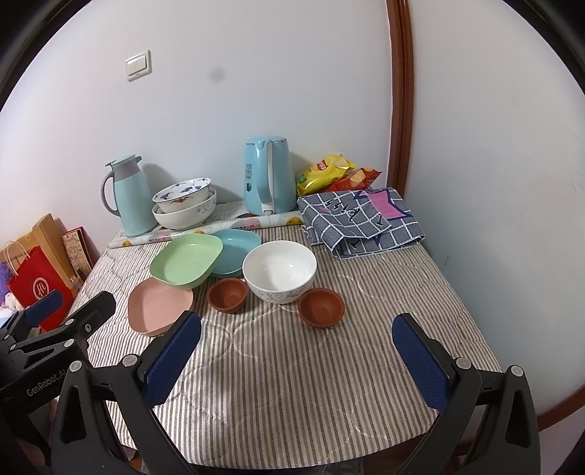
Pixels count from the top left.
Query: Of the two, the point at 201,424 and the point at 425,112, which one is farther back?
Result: Comparing how far the point at 201,424 and the point at 425,112 are from the camera, the farther is the point at 425,112.
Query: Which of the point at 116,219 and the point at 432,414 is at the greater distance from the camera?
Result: Comparing the point at 116,219 with the point at 432,414, the object at greater depth is the point at 116,219.
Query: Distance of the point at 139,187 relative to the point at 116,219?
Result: The real-world distance between the point at 116,219 and the point at 139,187 is approximately 279 mm.
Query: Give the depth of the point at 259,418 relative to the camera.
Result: The camera sees the point at 259,418 at a depth of 225 mm.
